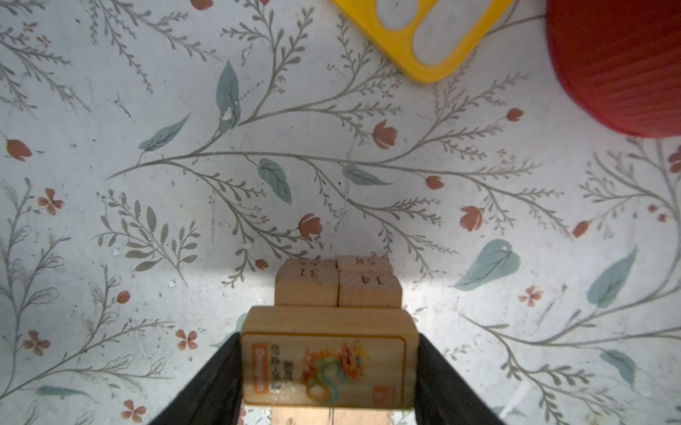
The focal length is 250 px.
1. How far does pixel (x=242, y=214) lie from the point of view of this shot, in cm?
11.9 centimeters or so.
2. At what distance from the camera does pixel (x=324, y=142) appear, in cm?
Looks like 11.4 centimeters.
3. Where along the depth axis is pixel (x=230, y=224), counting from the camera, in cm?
Its depth is about 11.9 centimeters.
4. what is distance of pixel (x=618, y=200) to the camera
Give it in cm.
12.2 centimeters.
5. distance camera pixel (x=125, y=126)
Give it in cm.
Maybe 11.0 centimeters.
